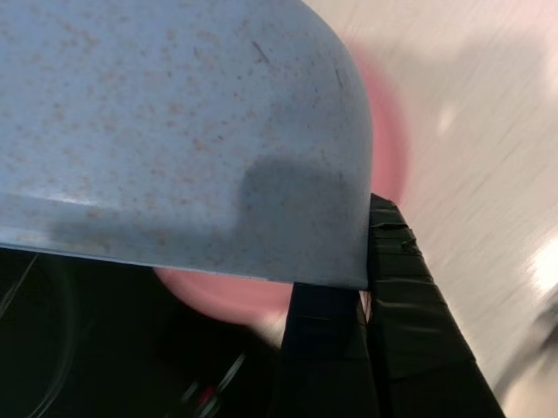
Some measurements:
the surface at 194,406 further from lens than the surface at 395,114
a) No
b) Yes
b

From this vantage point, how far off is the surface at 386,114?
a) 10.7 inches
b) 27.0 inches
c) 42.9 inches
d) 17.0 inches
a

I wonder if the surface at 52,412 is further away from the camera than the surface at 498,375.
a) No
b) Yes
b

what is distance of the surface at 380,84 to the camera
a) 1.2 inches
b) 10.8 inches
c) 5.2 inches
d) 2.5 inches
b

